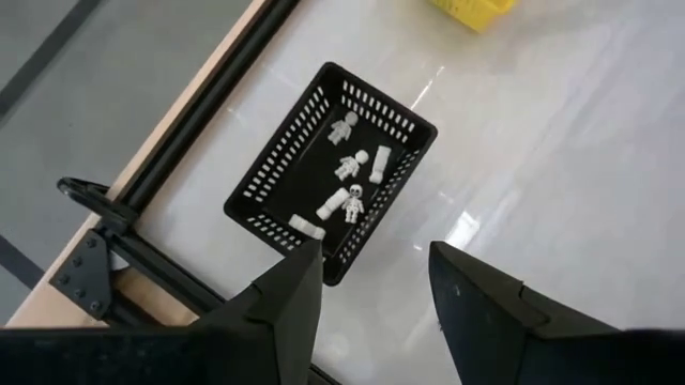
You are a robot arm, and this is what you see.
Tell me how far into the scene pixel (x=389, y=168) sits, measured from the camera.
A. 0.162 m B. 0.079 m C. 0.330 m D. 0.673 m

C

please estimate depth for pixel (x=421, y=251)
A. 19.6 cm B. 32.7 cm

B

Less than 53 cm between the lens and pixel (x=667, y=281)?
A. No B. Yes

B

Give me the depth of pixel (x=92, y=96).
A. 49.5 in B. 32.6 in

A

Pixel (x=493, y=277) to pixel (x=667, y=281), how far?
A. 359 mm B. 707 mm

A

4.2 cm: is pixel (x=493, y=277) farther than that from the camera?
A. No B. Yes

B

